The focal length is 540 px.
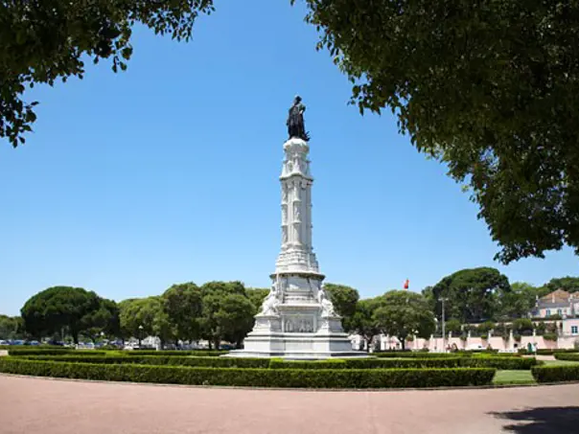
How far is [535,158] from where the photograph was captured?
10.2m

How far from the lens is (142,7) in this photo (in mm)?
10463

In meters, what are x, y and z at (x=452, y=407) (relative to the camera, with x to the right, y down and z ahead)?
(5.42, 6.33, 17.95)

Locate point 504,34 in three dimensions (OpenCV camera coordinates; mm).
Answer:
(3511, -2986, 8821)

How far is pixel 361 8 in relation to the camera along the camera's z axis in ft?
28.1

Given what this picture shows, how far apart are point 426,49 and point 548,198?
920 cm

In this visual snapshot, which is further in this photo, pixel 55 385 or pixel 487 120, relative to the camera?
pixel 55 385

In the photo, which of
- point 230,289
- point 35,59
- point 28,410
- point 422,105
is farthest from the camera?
point 230,289

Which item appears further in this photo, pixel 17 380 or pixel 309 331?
pixel 309 331

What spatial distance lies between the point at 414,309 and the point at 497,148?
65276mm

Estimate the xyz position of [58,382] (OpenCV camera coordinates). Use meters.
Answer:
(-10.86, 7.82, 25.67)

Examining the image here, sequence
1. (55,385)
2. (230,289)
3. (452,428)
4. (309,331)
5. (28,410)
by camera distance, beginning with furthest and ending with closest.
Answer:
(230,289), (309,331), (55,385), (28,410), (452,428)

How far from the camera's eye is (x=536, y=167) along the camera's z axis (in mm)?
10186

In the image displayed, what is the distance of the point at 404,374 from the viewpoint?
79.1 feet

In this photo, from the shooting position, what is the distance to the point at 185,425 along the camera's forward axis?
1416 centimetres

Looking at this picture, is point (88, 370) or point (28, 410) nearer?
point (28, 410)

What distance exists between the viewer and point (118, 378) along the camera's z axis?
26339 mm

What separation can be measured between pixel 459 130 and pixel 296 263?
35.0 metres

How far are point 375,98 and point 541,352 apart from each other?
2471 inches

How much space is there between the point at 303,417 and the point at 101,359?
2242 cm

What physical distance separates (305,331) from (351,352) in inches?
154

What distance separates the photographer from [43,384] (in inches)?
973

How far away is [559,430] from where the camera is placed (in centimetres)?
1402
